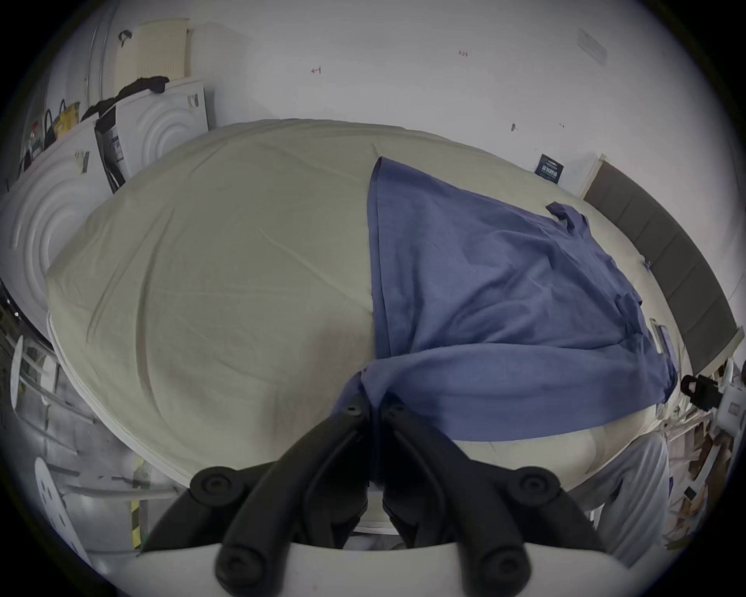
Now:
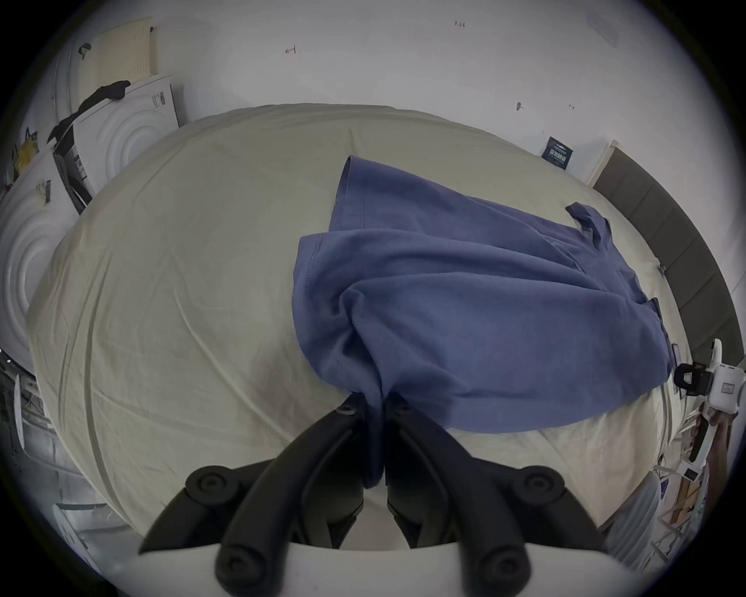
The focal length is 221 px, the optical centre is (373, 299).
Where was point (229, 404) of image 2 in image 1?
[306, 276]
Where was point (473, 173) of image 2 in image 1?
[467, 178]
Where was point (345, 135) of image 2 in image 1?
[370, 147]
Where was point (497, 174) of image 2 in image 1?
[487, 180]
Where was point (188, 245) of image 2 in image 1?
[261, 200]
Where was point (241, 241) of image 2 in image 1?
[307, 200]
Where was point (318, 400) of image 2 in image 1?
[370, 274]
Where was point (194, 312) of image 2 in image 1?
[275, 232]
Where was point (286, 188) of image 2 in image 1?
[333, 175]
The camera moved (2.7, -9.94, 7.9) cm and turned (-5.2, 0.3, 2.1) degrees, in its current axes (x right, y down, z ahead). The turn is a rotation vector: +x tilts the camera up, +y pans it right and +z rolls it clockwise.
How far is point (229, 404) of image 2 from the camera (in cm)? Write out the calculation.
Match in image 1: (306, 276)
Lens distortion: too large to triangulate
Depth by eye: about 10.7 cm
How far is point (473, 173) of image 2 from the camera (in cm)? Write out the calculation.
Match in image 1: (467, 178)
Lens distortion: too large to triangulate
Depth by eye: about 31.1 cm
